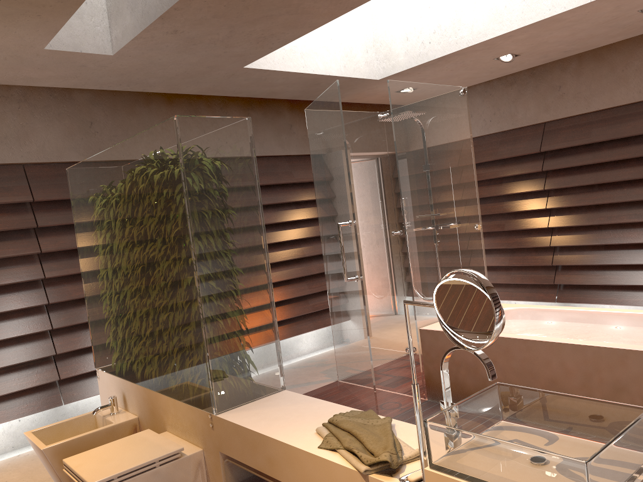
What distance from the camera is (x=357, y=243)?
11.9 ft

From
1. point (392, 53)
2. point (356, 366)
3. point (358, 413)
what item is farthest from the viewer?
point (392, 53)

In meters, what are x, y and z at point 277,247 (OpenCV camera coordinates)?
(-0.43, 0.07, 5.51)

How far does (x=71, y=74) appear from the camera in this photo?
3.75m

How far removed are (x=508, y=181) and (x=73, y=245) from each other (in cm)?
426

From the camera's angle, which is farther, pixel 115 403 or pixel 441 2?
pixel 441 2

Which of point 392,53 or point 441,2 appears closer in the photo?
point 441,2

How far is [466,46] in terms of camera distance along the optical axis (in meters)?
4.30

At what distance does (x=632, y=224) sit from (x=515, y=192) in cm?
115

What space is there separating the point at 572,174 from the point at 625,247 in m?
0.83

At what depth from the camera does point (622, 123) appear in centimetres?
497

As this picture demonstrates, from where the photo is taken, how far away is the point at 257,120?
542 cm

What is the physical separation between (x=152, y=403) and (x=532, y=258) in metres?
4.31

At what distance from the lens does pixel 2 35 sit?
2940mm

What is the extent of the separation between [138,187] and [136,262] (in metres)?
0.37

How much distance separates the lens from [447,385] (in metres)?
1.54

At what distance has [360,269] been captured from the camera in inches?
143

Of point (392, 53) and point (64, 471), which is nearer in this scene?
point (64, 471)

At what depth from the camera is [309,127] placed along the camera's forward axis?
4.34m

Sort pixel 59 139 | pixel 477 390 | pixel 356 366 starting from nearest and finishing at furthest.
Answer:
pixel 477 390
pixel 356 366
pixel 59 139

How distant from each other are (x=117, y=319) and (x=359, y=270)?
1514 millimetres

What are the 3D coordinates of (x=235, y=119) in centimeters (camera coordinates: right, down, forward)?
(-36, -51, 235)

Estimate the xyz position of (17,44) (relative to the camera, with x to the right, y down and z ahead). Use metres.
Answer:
(-1.69, -1.09, 3.09)
